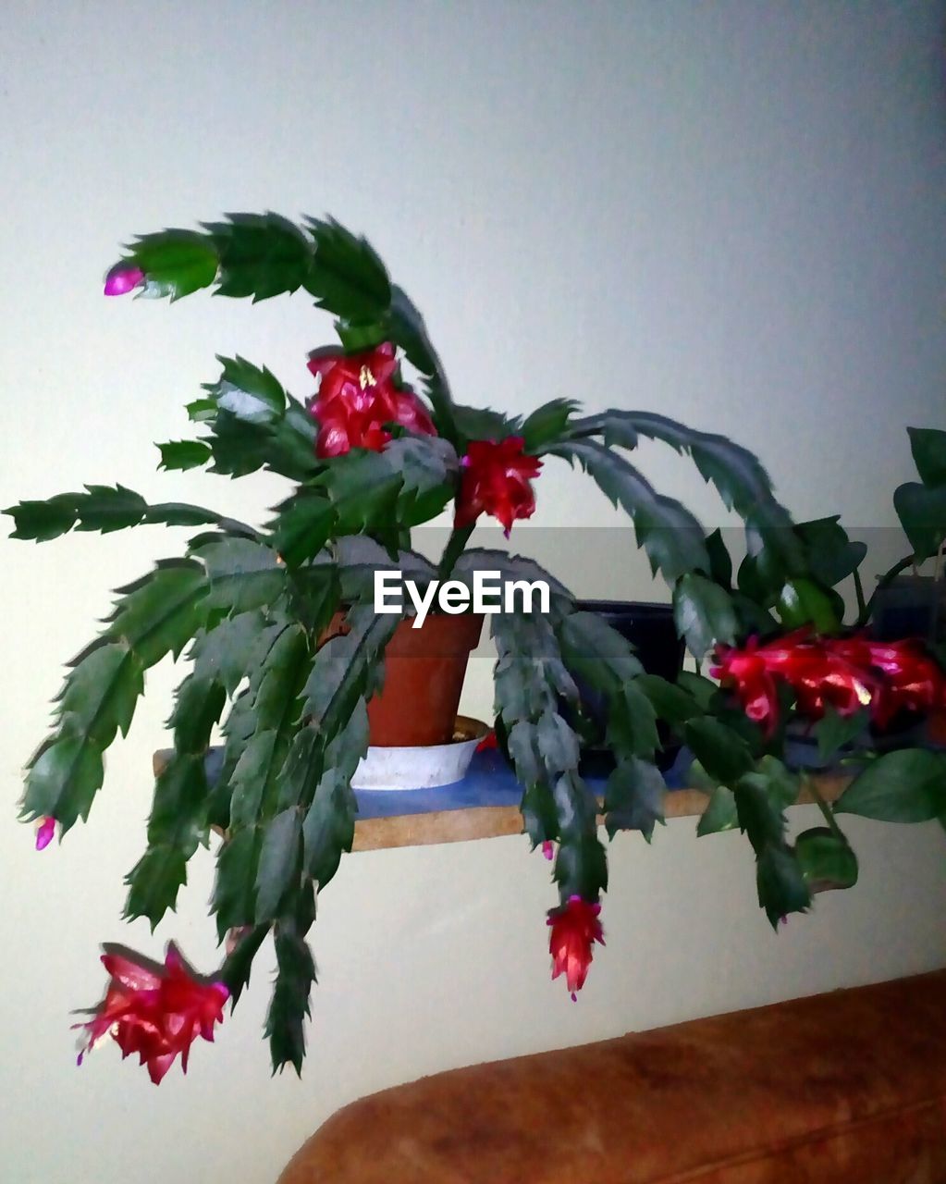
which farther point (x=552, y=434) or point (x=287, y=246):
Point (x=552, y=434).
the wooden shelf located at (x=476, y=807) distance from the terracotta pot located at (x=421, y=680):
9.7 centimetres.
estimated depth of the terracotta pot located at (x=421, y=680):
81.5 centimetres.
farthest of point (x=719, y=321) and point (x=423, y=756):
Point (x=719, y=321).
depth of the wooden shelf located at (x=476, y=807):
82.0 centimetres.
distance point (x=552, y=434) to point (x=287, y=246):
21.3 centimetres.
